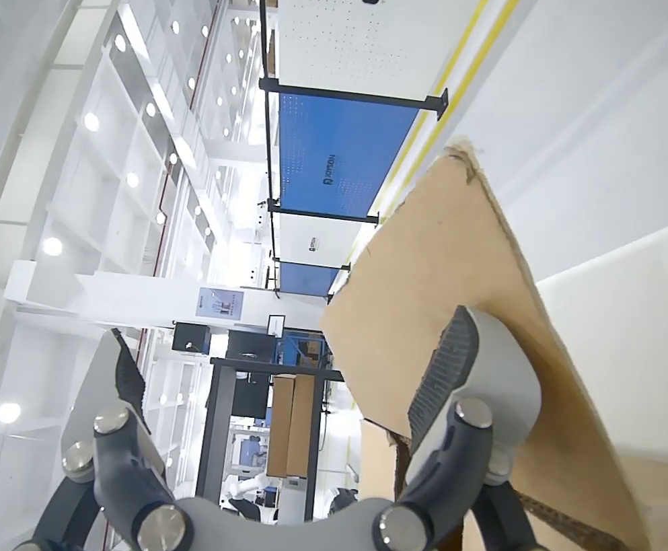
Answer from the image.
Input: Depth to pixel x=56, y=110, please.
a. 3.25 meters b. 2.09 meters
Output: a
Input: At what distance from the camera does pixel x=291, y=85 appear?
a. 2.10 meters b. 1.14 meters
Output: a
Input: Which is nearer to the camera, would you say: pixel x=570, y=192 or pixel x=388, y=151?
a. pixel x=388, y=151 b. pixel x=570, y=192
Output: b
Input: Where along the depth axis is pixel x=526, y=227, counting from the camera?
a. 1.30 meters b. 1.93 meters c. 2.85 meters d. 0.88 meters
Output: a
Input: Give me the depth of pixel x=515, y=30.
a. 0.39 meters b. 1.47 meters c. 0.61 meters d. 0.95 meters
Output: b
